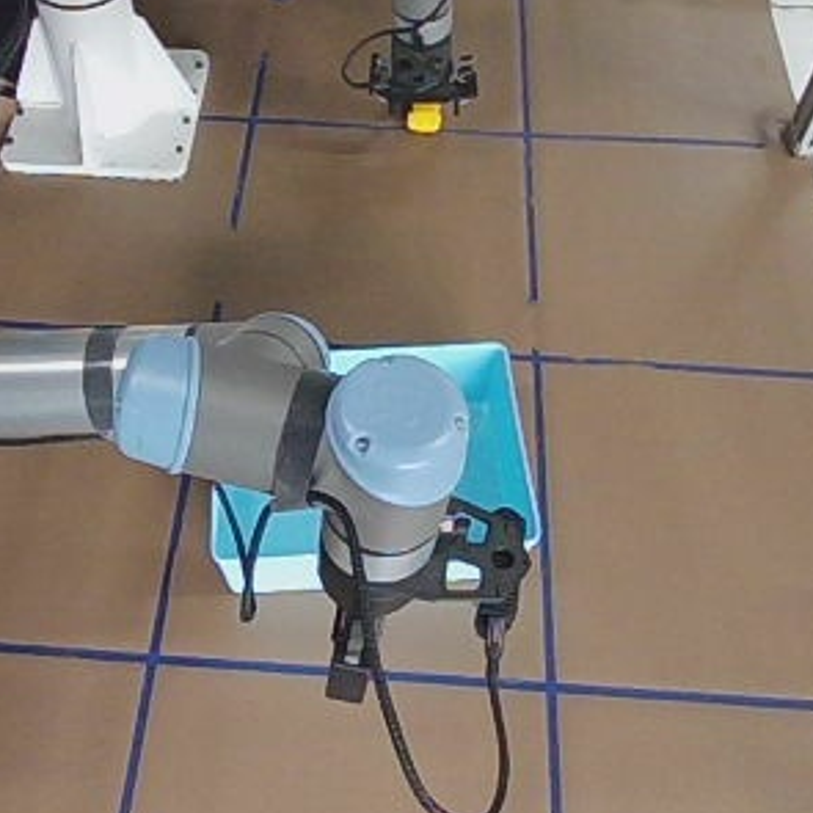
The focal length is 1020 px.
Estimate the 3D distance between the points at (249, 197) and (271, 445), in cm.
90.1
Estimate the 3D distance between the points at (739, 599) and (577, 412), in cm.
27.2
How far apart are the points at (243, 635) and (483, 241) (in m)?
0.613
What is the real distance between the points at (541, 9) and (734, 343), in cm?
69.1
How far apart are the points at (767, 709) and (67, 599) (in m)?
0.711
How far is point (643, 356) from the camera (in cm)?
123.8
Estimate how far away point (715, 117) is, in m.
1.495
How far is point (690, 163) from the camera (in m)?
1.437
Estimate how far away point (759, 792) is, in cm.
95.2
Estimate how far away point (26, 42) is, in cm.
138.8
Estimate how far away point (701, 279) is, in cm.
131.2
